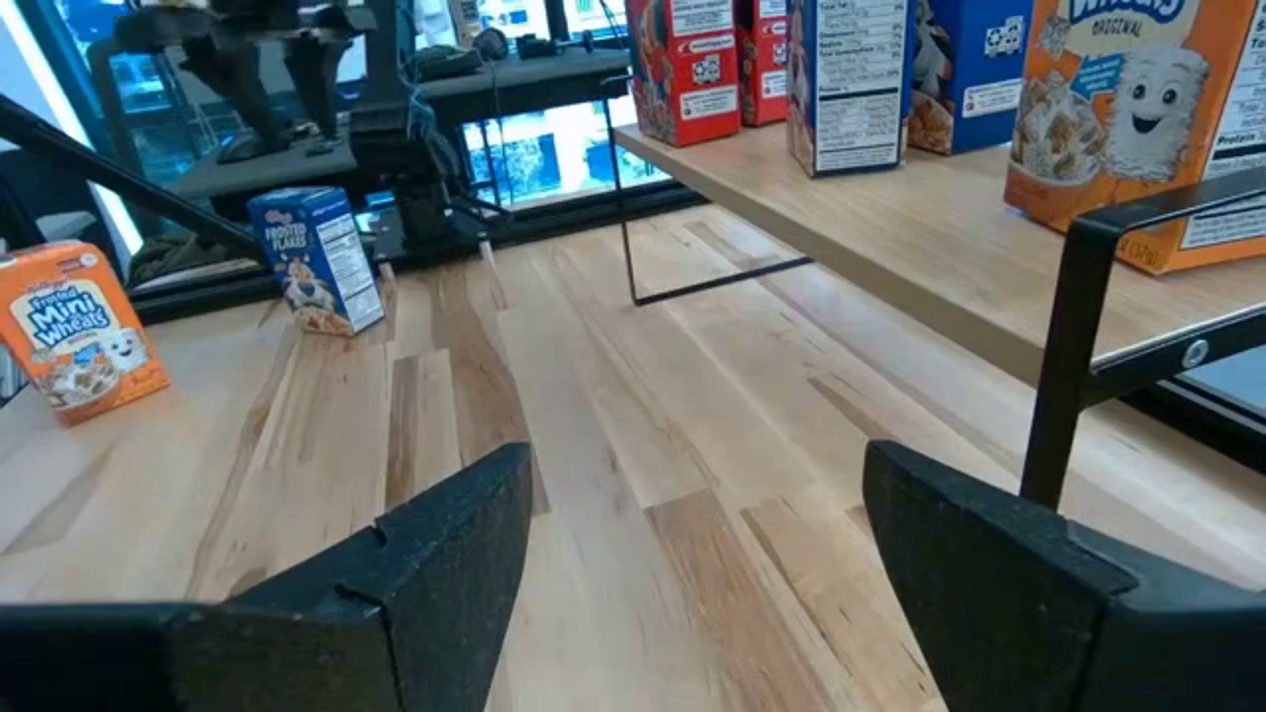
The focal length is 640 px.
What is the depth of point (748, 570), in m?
0.289
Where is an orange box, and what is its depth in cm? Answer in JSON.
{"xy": [72, 333], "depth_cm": 46.8}
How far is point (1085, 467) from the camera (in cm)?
31.9
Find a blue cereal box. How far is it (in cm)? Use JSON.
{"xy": [301, 216], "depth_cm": 51.4}
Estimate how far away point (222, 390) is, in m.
0.504
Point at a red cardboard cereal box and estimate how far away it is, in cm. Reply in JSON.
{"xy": [772, 42], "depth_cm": 38.7}
